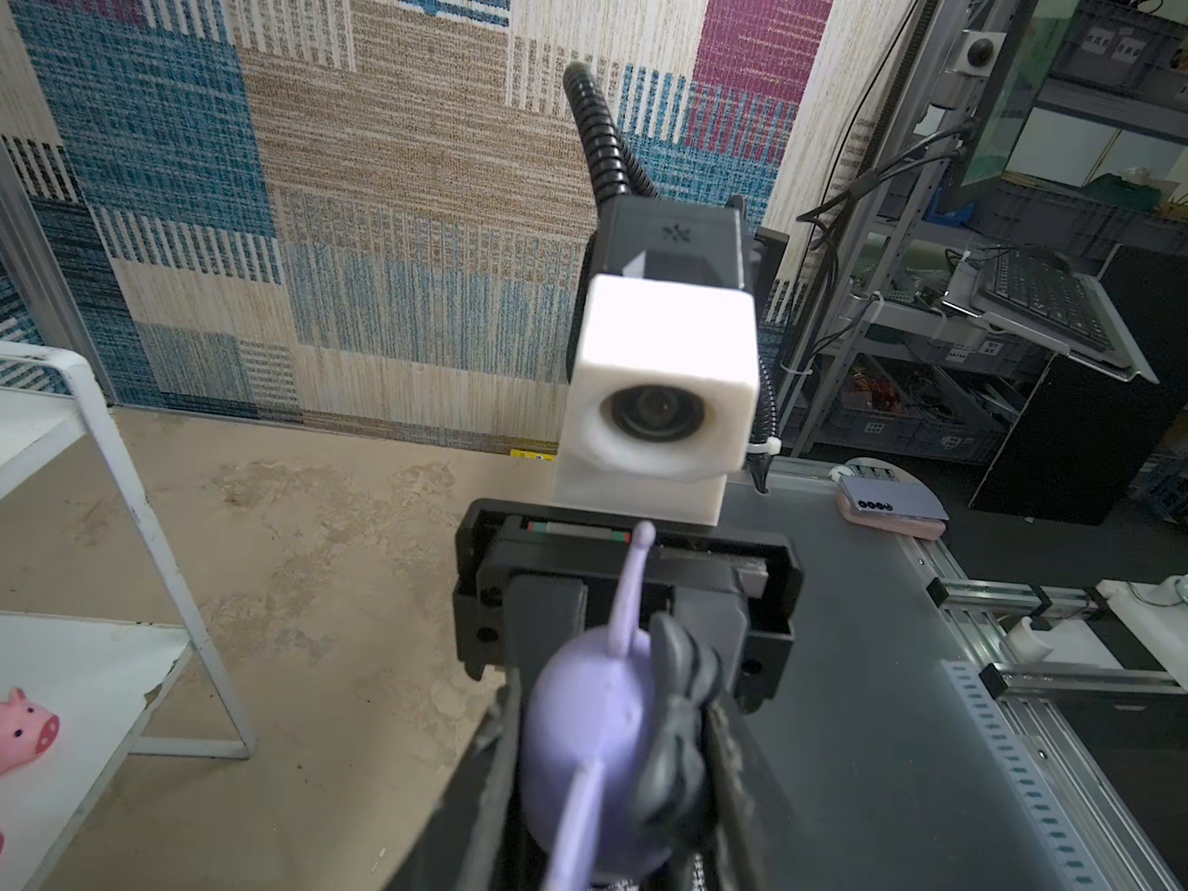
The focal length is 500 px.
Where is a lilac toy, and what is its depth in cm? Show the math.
Position in the image: (593, 691)
Edges: (527, 710), (650, 704)
Size in pixels = √((650 - 527)² + (710 - 704)²) = 123 px
Real size ≈ 2.1 cm
Distance = focal length · real size / size in pixels = 500 · 2.1 / 123 = 8.5 cm
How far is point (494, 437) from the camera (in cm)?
82.7
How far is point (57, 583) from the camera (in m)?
0.500
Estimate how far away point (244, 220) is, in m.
0.622
